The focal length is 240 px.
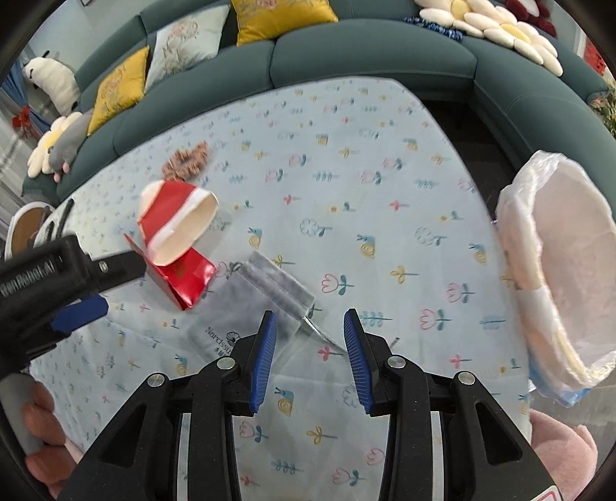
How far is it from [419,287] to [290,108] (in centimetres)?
29.0

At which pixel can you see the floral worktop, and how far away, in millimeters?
(385,200), 204 millimeters

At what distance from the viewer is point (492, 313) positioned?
0.478 feet

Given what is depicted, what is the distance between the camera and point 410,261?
17.8 cm

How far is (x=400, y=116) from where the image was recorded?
24.8cm

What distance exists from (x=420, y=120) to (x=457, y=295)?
218 mm

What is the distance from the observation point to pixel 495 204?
64.2 centimetres

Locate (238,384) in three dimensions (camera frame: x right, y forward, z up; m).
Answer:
(-0.025, 0.073, -0.044)

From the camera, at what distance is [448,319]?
0.154 m

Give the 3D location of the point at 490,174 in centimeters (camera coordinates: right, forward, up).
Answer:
(70.6, 69.0, 32.9)

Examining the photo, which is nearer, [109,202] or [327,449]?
[327,449]

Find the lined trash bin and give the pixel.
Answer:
[558,262]

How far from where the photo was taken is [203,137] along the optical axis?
311 mm

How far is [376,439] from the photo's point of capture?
0.428ft

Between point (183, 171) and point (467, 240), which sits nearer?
point (467, 240)

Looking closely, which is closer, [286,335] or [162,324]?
[286,335]

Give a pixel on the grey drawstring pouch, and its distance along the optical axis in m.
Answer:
(246, 308), 0.186 m

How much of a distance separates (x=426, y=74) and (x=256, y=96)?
1.955 feet

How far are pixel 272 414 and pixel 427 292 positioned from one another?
5.91 inches

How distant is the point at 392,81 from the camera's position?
0.289m
